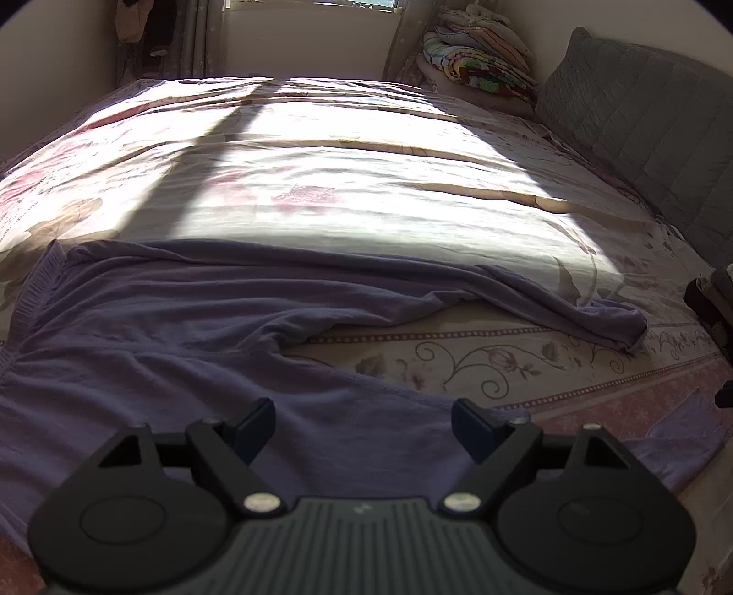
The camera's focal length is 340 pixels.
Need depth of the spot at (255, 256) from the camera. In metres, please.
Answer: Looks like 0.264 metres.
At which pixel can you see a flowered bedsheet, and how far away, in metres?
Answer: (367, 182), 0.424 metres
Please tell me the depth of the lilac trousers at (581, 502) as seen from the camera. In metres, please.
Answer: No lilac trousers in view, so I can't say.
